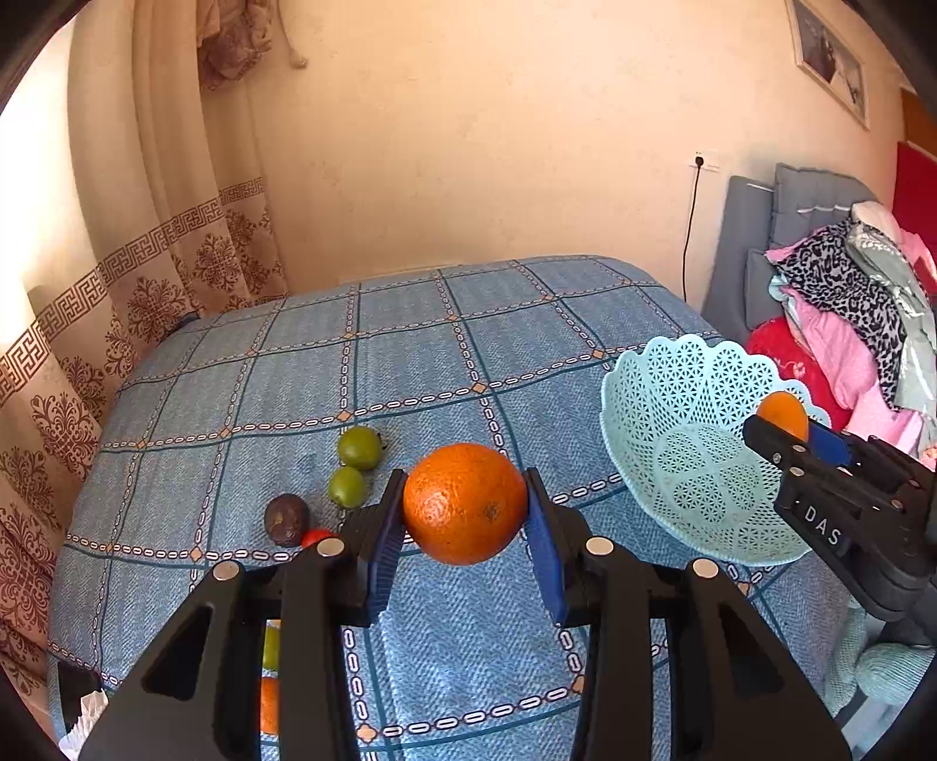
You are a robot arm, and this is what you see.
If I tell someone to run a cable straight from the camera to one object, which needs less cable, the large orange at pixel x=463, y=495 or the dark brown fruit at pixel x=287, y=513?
the large orange
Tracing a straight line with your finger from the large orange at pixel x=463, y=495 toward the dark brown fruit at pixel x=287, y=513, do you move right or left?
left
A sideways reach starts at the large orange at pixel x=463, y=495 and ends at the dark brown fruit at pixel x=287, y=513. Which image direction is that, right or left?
left
